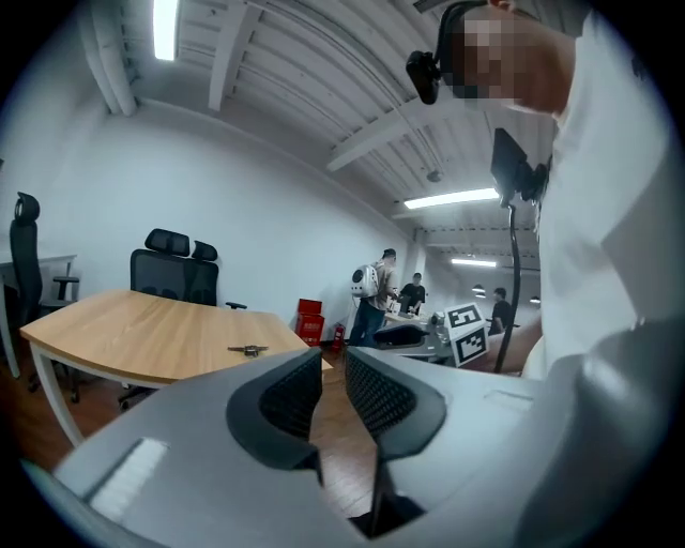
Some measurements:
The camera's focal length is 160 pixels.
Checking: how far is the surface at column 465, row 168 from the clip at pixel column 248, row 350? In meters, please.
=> about 2.389 m
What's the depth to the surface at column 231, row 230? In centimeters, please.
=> about 133.0 cm
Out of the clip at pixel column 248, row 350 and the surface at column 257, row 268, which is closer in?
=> the clip at pixel column 248, row 350
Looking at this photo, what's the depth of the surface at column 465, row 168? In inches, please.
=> about 53.5 in
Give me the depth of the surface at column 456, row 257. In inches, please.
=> about 137.5 in
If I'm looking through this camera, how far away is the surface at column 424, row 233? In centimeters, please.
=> about 310.6 cm
